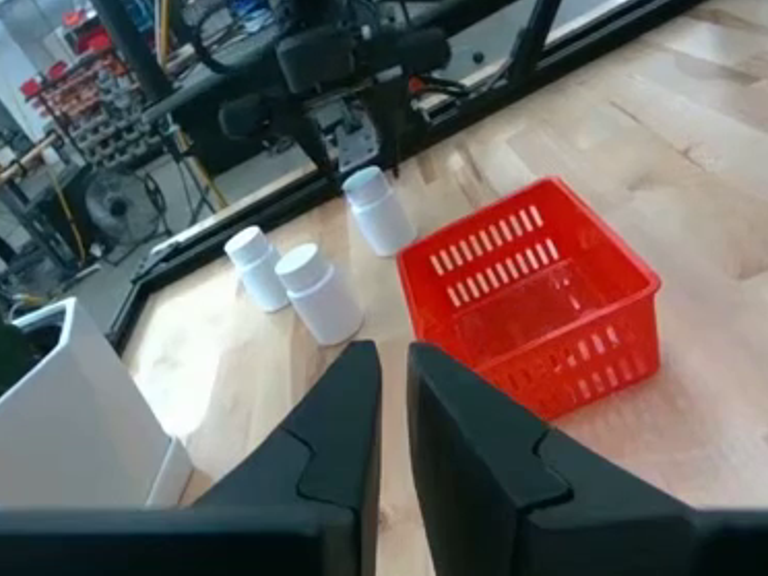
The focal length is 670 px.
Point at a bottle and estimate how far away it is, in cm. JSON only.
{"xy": [329, 308], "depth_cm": 49.7}
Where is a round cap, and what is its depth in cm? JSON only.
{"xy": [306, 267], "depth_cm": 48.7}
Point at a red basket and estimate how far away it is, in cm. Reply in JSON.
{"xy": [529, 290], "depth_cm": 43.9}
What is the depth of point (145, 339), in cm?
71.9
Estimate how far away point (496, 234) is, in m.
0.446
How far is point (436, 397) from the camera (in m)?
0.084
